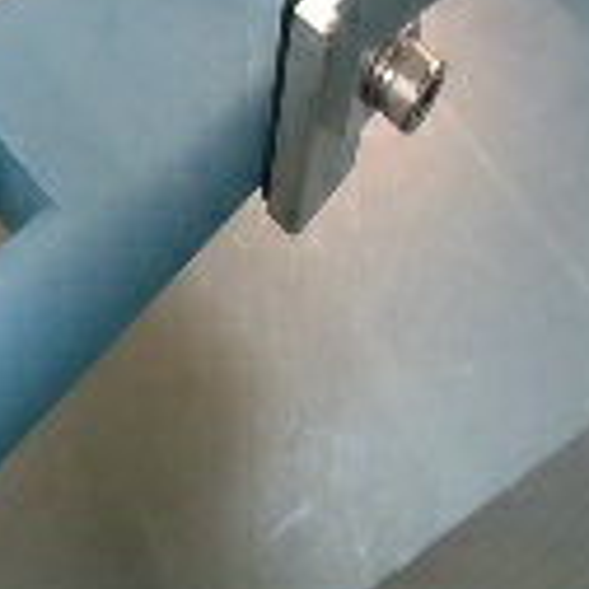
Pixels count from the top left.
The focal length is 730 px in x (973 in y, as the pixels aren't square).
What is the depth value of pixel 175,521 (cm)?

Around 19.1 centimetres.

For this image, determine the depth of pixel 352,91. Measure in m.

Around 0.124 metres.

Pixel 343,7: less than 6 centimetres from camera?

No.

